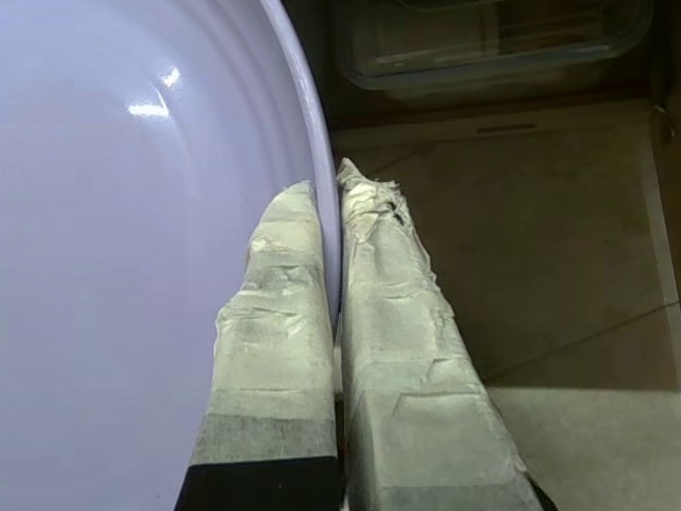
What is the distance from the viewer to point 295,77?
0.12 meters

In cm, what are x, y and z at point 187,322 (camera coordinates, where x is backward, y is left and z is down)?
(-15.5, 3.6, 1.5)

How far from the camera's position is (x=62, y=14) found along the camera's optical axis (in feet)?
0.53

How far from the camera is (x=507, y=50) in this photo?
26.42 inches

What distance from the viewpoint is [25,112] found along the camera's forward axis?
167 mm

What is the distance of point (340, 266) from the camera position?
0.380 feet

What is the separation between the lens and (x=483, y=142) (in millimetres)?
950

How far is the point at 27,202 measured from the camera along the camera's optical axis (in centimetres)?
16.9

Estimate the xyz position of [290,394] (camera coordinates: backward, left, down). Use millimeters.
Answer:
(-85, 7, 17)

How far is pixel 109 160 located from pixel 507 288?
2.746ft

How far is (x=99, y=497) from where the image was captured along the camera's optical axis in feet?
0.53

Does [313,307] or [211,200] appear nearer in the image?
[313,307]

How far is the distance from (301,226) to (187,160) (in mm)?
53

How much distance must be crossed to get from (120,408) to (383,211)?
87mm

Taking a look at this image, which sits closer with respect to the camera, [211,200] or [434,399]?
[434,399]

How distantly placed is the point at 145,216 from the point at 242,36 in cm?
4.9

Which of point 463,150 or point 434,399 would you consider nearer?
point 434,399

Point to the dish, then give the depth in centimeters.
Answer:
(4, 221), 17.1 centimeters
